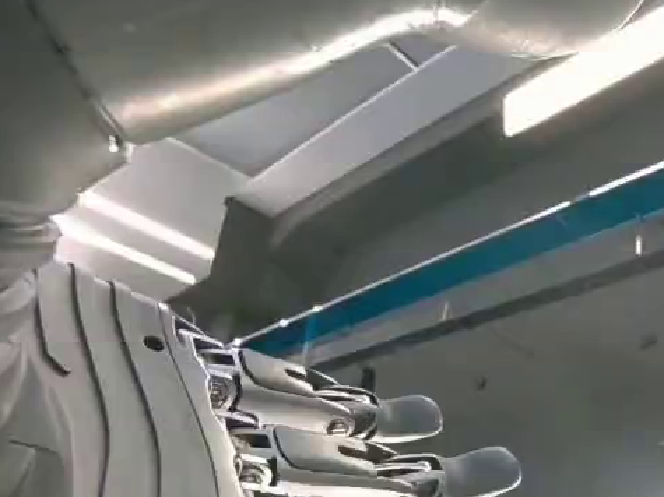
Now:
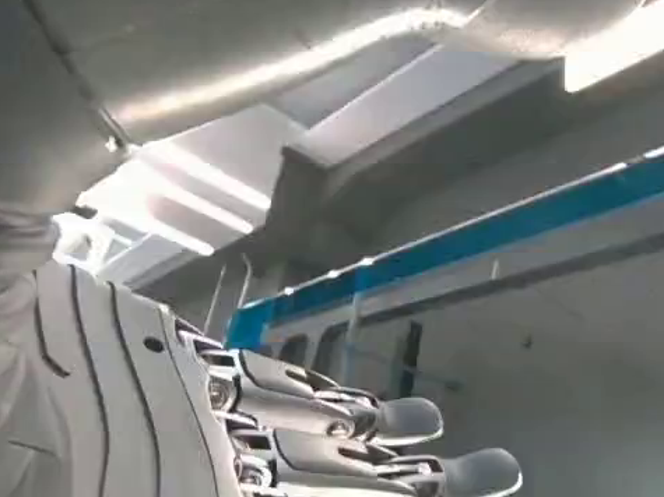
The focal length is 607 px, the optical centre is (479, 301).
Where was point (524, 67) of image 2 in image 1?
[464, 112]
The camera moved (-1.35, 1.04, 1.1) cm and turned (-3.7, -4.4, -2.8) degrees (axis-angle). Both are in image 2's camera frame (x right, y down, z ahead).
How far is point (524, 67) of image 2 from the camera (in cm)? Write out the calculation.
Match in image 1: (464, 112)
Lens distortion: small
Corrected for the turn = (464, 112) rotated by (3.7, 4.4, 2.8) degrees = (521, 68)
Disparity in x = 521 - 524 = -3 px, too small to triangulate
Estimated depth ≈ 300.5 cm
